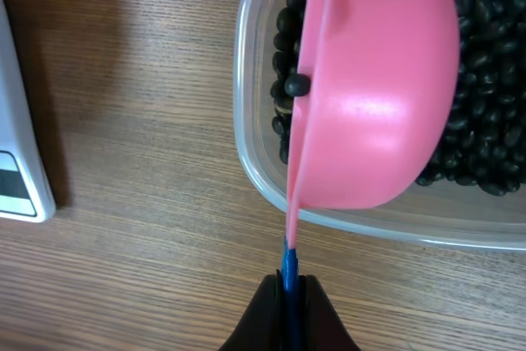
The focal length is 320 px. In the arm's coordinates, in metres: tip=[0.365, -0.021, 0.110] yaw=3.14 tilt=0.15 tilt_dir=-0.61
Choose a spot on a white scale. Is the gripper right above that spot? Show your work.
White scale: pixel (18, 199)
Spot straight below the gripper: (305, 218)
Gap right in the image ≈ -0.223 m
Gap up in the image ≈ -0.032 m (as if seen from straight overhead; perspective puts the point's pixel above the landing spot)
Image right, in the arm's axes = (cos(yaw), sin(yaw)) = (cos(3.14), sin(3.14)) = (-1.000, 0.002)
Image up, in the arm's axes = (-sin(yaw), cos(yaw)) = (-0.002, -1.000)
Move = gap right * image right + gap up * image up = -0.223 * (-1.000, 0.002) + (-0.032) * (-0.002, -1.000) = (0.223, 0.032) m
Goal = tip + move = (0.365, -0.021) + (0.223, 0.032) = (0.588, 0.011) m
Distance to move = sqrt(0.223^2 + 0.032^2) = 0.225 m
Lined up (within 0.02 m)? 0.225 >= 0.02, so no
